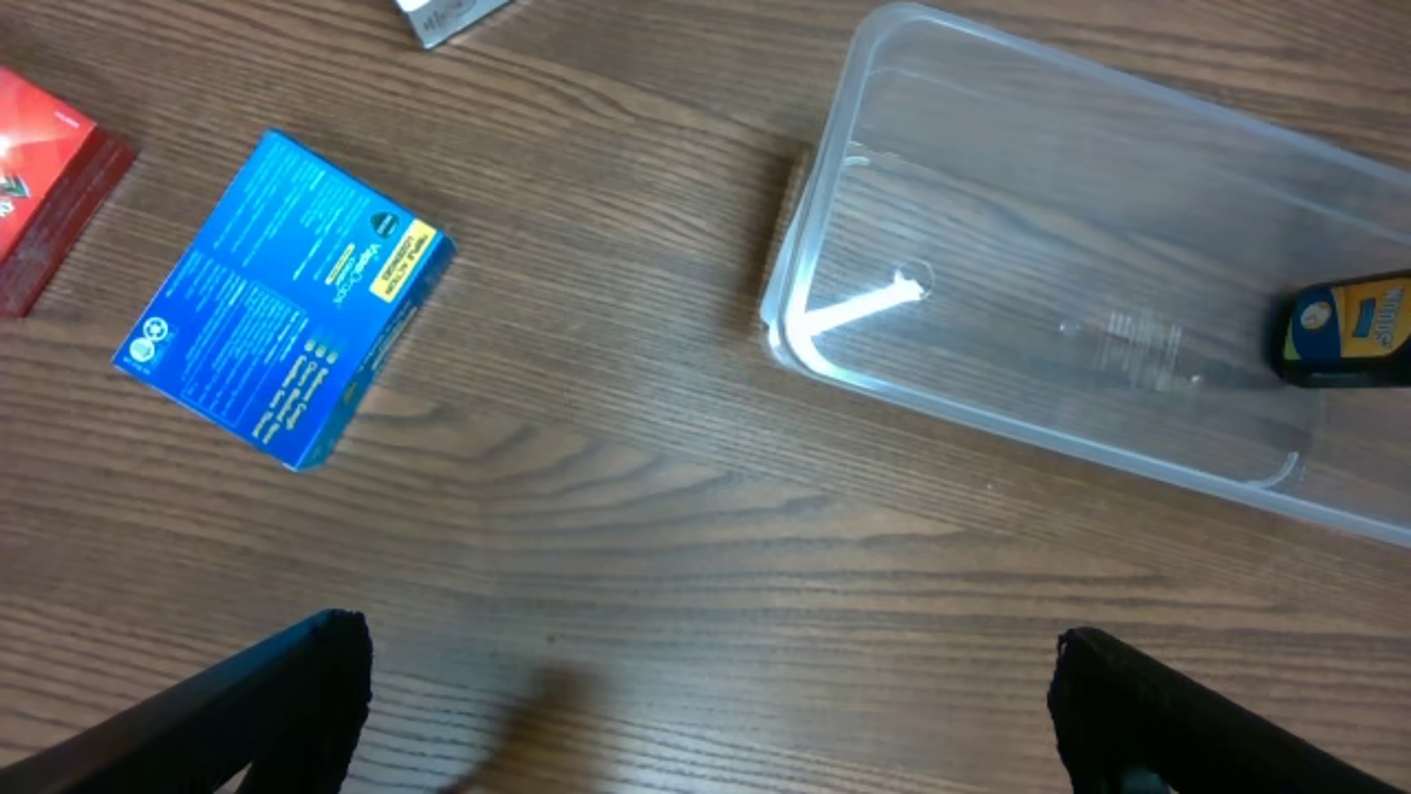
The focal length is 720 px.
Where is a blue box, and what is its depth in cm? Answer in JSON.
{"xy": [300, 283], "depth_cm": 28.1}
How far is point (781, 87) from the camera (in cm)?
33.5
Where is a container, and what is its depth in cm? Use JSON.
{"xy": [1065, 228], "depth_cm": 35.2}
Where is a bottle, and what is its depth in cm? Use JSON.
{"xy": [1339, 345], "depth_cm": 32.7}
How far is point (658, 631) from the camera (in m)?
0.33
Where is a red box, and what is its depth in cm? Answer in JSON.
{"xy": [67, 162], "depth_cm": 27.1}
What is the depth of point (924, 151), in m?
0.34
